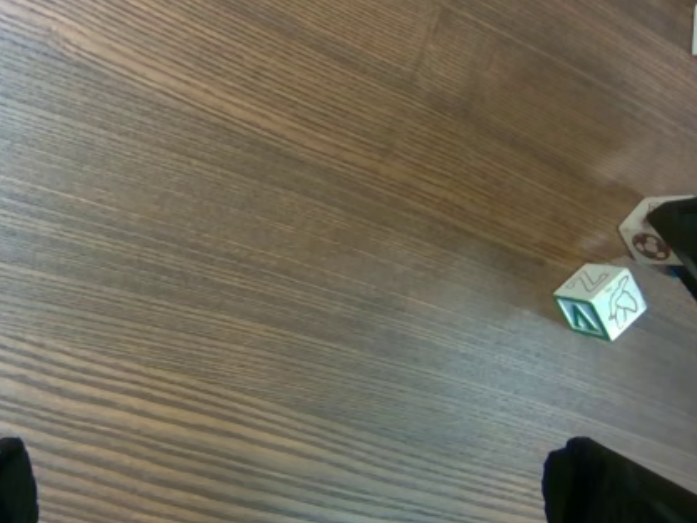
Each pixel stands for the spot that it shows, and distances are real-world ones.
direct distance the spot at (661, 27)–the spot at (331, 254) = 24.9 centimeters.
distance between the spot at (126, 162) and the spot at (40, 2) = 7.3 centimeters.
estimated depth of the spot at (300, 405) = 27.4 centimeters.
distance from camera to the spot at (40, 2) = 21.6 centimeters.
the spot at (478, 164) distance from lens = 30.4 centimeters.
depth at the spot at (126, 162) = 23.3 centimeters.
estimated depth of the spot at (661, 27) = 34.6 centimeters.
